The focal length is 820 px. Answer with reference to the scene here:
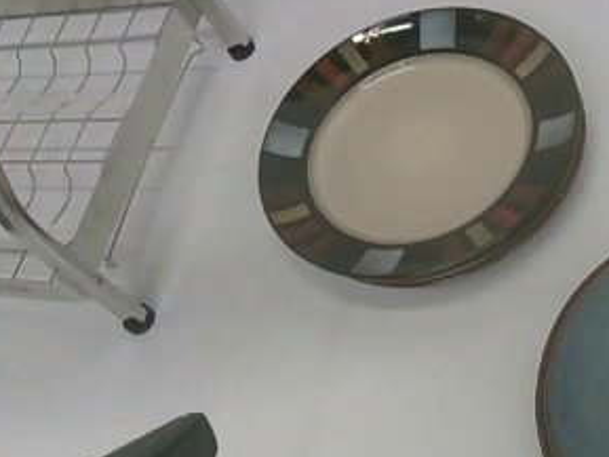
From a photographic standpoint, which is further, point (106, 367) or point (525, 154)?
point (106, 367)

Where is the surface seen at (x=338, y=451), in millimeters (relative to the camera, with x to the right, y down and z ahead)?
(21, 140, 509)

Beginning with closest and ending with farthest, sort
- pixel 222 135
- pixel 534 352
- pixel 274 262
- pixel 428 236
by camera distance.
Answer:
1. pixel 534 352
2. pixel 428 236
3. pixel 274 262
4. pixel 222 135

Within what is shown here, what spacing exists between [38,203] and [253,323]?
267 millimetres

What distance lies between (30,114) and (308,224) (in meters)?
0.382

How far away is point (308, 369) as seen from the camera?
0.550m

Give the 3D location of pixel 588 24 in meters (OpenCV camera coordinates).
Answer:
(0.211, -0.152, 0.606)

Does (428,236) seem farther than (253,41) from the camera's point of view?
No

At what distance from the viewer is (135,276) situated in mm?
663

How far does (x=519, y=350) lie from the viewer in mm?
490

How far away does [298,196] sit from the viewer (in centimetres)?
57.6

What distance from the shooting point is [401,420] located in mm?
501

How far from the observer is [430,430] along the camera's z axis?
488 millimetres

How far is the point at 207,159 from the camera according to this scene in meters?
0.699

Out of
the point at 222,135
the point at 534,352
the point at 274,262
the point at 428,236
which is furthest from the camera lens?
the point at 222,135

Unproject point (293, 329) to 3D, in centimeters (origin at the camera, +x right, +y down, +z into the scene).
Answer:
(-0.7, 7.0, 57.3)

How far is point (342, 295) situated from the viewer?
57.1 centimetres

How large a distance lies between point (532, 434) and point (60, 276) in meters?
0.334

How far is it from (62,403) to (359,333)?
0.768 feet

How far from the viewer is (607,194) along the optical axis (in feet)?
1.711

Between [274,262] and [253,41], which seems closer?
[274,262]

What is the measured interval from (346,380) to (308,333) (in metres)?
0.048

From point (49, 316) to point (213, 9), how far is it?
0.278 meters
